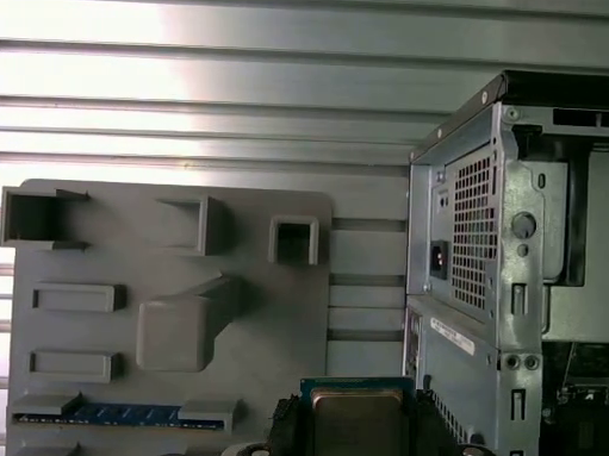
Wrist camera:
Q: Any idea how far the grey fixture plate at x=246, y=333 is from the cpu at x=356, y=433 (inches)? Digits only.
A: 7.5
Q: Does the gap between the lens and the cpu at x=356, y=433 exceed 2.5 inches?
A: yes
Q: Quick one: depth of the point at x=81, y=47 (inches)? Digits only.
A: 13.5
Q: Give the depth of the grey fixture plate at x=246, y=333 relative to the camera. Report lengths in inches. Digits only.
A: 13.0
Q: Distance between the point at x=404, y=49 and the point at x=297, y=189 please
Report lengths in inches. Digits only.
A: 5.1
